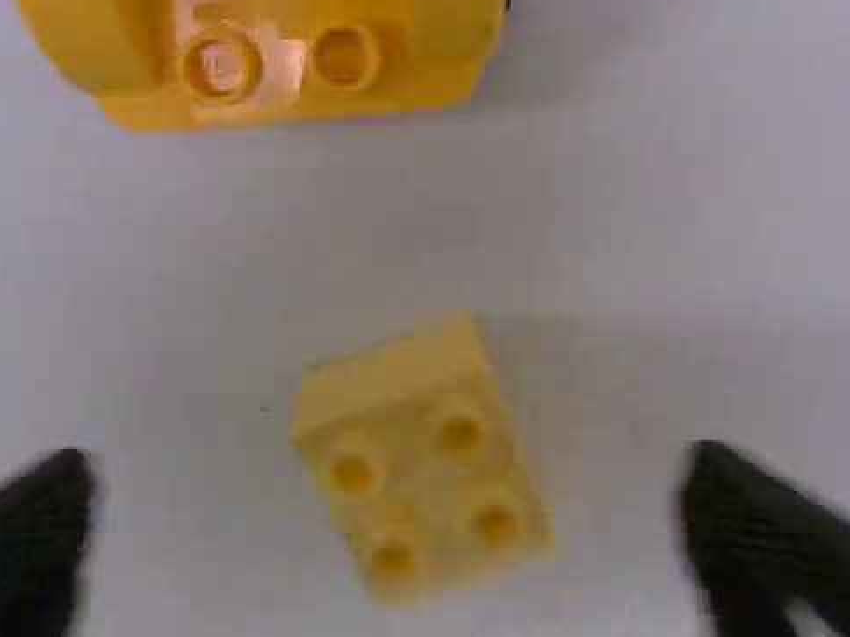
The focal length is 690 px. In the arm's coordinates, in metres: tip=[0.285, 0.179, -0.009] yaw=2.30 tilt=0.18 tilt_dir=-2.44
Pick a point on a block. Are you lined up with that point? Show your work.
Block: at (404, 439)
Going straight down, the gripper lands at: (393, 467)
Offset right in the image ≈ 0.002 m
Offset up in the image ≈ 0.004 m
Image right, in the arm's axes = (cos(yaw), sin(yaw)) = (cos(2.30), sin(2.30)) = (-0.666, 0.746)
Image up, in the arm's axes = (-sin(yaw), cos(yaw)) = (-0.746, -0.666)
Move = offset right * image right + offset up * image up = 0.002 * (-0.666, 0.746) + 0.004 * (-0.746, -0.666) = (-0.004, -0.001) m
New position = tip + move = (0.285, 0.179) + (-0.004, -0.001) = (0.281, 0.178) m
Length of the move = sqrt((-0.004)^2 + (-0.001)^2) = 0.004 m
Lined up (within 0.02 m)? 0.004 < 0.02, so yes
